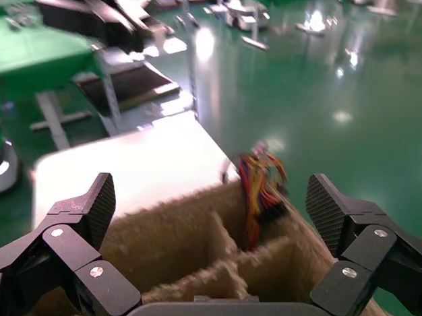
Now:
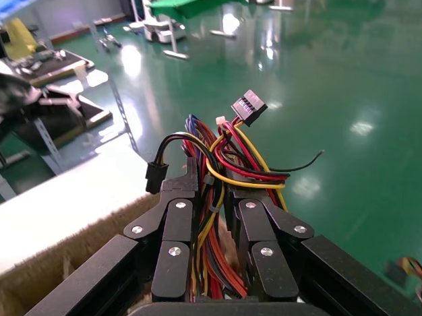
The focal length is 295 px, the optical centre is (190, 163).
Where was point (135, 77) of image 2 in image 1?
[206, 60]
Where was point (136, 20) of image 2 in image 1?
[218, 3]
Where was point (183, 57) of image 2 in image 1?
[261, 47]
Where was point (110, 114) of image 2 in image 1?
[179, 87]
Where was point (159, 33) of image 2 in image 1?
[241, 19]
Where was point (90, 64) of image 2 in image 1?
[171, 31]
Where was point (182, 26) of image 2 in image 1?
[266, 15]
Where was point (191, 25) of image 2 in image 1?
[274, 16]
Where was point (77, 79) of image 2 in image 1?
[153, 43]
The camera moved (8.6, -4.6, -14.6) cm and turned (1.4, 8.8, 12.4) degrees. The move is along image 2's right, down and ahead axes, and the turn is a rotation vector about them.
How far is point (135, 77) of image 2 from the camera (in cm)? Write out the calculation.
Match in image 1: (206, 60)
Lens distortion: small
Corrected for the turn = (206, 60) rotated by (-1.4, -8.8, -12.4) degrees = (139, 71)
Parallax in y = 71 − 77 = -6 px, too small to triangulate
Depth ≈ 374.0 cm
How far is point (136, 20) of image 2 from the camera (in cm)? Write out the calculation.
Match in image 1: (218, 3)
Lens distortion: small
Corrected for the turn = (218, 3) rotated by (-1.4, -8.8, -12.4) degrees = (139, 14)
Parallax in y = 14 − 20 = -6 px, too small to triangulate
Depth ≈ 611.5 cm
